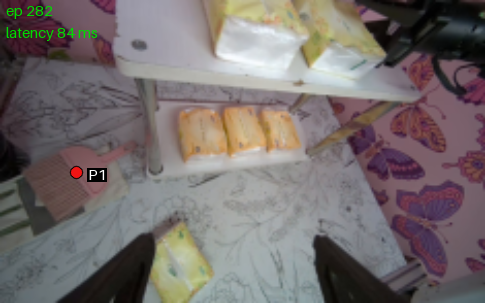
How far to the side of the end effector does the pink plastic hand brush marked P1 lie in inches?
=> 13.4 in left to line up with the pink plastic hand brush marked P1.
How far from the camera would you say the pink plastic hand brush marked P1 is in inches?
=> Roughly 14.3 in from the viewpoint.
